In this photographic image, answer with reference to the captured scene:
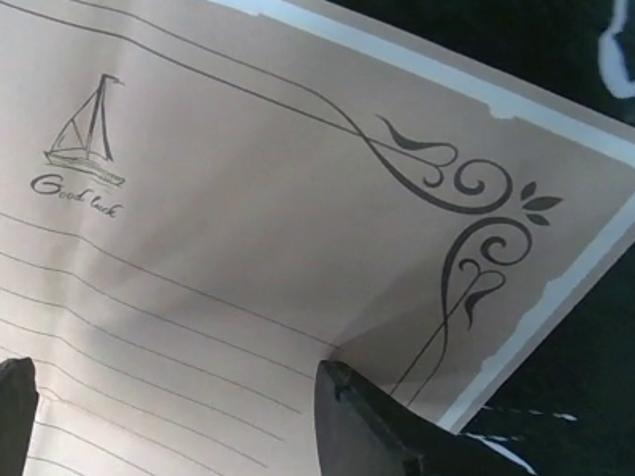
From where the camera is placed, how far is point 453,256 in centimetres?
13.0

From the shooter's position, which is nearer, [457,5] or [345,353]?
[457,5]

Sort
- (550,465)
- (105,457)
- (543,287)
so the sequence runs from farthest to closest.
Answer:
1. (105,457)
2. (550,465)
3. (543,287)

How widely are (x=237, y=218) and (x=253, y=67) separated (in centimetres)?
3.0

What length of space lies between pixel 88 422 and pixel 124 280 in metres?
0.06

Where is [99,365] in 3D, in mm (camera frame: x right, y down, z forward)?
(-56, 33, 168)

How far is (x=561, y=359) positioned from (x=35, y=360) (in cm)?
12.6

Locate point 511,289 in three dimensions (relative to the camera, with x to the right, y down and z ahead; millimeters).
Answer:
(35, 10, 132)

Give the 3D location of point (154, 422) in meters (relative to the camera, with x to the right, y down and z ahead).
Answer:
(-0.043, 0.049, 0.177)

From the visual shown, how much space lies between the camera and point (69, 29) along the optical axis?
11.9cm

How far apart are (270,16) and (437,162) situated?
36 millimetres

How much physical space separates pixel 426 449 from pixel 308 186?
0.173ft

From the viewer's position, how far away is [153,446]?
18.4 centimetres

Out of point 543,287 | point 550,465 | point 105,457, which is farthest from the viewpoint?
point 105,457

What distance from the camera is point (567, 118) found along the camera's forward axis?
0.11m

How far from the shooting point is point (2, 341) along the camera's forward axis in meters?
0.17

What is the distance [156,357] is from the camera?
162 millimetres

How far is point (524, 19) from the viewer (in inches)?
4.15

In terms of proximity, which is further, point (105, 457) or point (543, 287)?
point (105, 457)

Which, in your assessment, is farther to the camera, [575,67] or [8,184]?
[8,184]

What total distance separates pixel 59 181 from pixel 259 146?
0.04 metres

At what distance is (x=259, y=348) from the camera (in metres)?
0.15

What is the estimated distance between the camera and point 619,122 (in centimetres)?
11.2
